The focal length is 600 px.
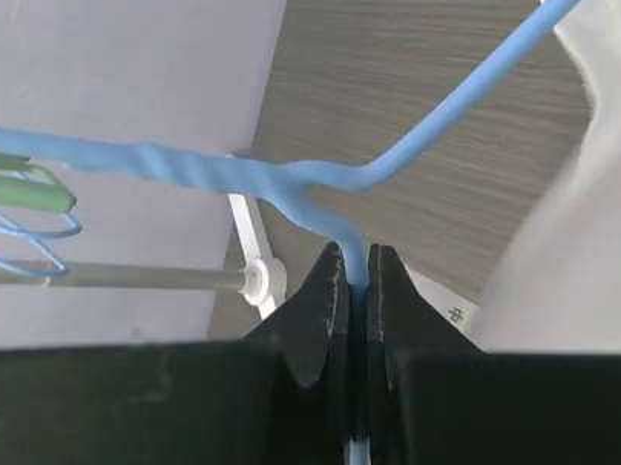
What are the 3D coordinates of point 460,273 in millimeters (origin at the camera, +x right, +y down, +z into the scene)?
(132, 36, 523)

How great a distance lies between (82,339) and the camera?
2.534ft

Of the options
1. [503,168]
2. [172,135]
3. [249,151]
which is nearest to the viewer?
[503,168]

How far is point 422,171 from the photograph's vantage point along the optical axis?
1.856 feet

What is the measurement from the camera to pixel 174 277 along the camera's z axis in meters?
0.66

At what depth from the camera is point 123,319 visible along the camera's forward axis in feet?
2.61

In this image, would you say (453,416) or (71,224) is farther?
(71,224)

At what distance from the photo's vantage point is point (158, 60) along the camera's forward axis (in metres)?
0.72

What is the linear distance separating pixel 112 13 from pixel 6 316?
0.36 m

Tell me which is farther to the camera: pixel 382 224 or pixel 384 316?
pixel 382 224

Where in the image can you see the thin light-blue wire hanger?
(496, 69)

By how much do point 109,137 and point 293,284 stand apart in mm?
274

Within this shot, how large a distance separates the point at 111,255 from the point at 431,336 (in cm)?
72.3

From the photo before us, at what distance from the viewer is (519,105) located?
0.48m

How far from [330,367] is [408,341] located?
1.5cm

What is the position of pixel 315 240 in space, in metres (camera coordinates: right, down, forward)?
(0.006, 0.008, 0.688)

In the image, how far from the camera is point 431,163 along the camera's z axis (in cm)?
55.8

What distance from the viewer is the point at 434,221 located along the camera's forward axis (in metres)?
0.55
